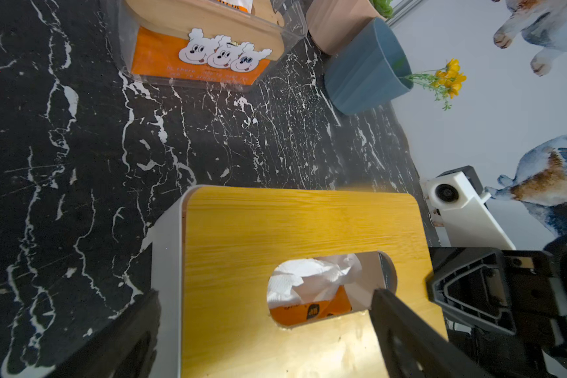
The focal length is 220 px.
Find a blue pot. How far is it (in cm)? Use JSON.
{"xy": [362, 83], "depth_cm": 38.5}
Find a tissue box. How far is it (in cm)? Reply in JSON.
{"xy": [227, 233], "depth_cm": 12.7}
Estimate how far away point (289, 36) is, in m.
0.230
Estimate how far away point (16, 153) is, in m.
0.156
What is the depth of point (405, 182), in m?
0.574
